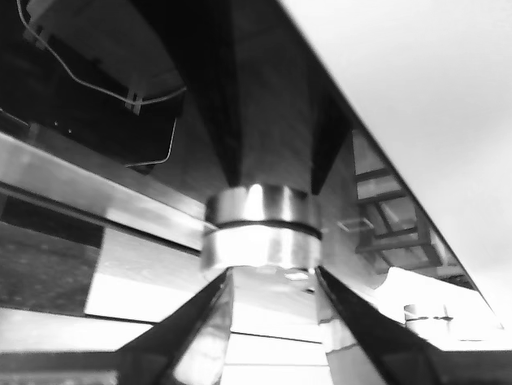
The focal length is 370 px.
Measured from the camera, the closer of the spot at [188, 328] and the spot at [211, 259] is the spot at [188, 328].
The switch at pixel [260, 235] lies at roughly 11.3 cm from the camera.
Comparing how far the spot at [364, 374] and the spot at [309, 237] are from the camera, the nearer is the spot at [364, 374].
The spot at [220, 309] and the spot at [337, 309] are 3.4 cm apart.
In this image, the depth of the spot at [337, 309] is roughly 9.8 cm.
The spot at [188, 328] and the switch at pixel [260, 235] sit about 3.6 cm from each other.
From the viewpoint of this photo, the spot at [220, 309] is 10.8 cm away.
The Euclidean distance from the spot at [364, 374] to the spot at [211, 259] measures 5.7 cm.
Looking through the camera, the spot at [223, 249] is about 11.6 cm away.
